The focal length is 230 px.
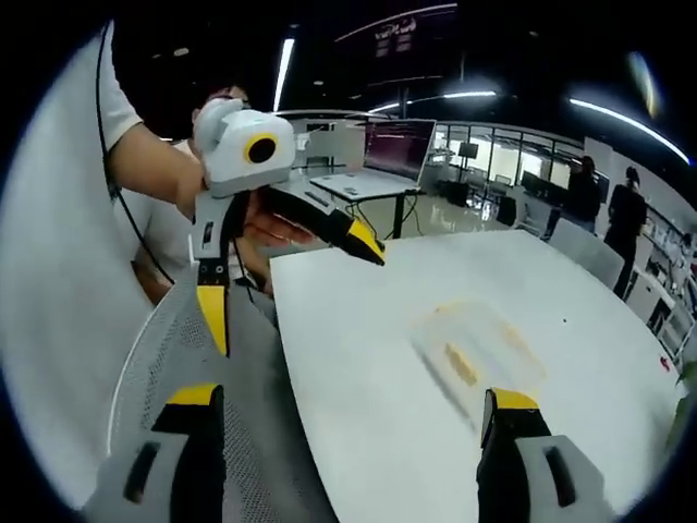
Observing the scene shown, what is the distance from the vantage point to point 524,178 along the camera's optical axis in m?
3.291

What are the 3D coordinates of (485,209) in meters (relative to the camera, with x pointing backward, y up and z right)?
(-4.226, 1.464, 2.960)

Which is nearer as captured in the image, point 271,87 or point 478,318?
point 478,318

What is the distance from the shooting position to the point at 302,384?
0.279 metres

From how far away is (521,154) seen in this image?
3.543 metres

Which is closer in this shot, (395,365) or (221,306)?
(221,306)

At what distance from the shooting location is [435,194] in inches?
188.16

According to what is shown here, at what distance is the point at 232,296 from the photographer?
289 millimetres

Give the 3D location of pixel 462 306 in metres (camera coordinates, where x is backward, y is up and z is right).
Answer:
(-0.421, -0.060, 0.227)

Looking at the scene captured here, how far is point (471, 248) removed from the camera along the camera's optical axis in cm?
65.9

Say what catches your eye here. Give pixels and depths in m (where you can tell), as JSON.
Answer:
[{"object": "monitor", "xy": [396, 147], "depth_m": 0.725}, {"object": "grey mesh chair", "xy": [185, 349]}, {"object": "container", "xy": [474, 349], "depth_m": 0.327}]

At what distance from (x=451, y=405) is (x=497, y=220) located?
14.895 feet

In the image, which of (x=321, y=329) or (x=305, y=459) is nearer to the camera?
(x=305, y=459)

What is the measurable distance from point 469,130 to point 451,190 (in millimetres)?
1780

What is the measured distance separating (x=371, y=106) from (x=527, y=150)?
12.779 ft

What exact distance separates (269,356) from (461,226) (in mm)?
3505

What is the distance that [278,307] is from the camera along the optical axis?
41.1 cm

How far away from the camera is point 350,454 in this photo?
0.198 m
